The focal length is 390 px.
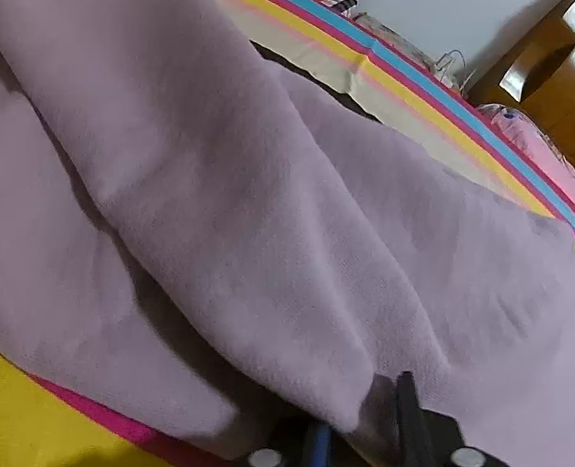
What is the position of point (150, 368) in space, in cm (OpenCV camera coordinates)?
(-4.0, 3.6, 10.2)

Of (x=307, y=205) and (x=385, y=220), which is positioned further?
(x=385, y=220)

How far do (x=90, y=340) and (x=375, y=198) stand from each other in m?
0.14

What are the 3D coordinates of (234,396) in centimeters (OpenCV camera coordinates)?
(-1.7, 4.6, 10.6)

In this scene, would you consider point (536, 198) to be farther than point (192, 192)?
Yes

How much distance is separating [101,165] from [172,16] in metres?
0.07

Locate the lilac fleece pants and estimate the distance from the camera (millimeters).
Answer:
(256,203), 119 millimeters

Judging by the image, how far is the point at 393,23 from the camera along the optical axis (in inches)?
55.60

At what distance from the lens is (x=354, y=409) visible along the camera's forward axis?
0.10 meters

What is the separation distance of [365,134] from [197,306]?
0.14 meters

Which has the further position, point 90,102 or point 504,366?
point 504,366

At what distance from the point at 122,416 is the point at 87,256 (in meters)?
0.05

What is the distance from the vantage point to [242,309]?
0.355 ft

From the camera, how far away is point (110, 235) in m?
0.12

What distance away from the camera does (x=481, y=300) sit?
0.592 ft

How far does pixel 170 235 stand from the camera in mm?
117

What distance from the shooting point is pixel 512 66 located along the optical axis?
4.173ft

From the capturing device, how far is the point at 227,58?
13.3 centimetres
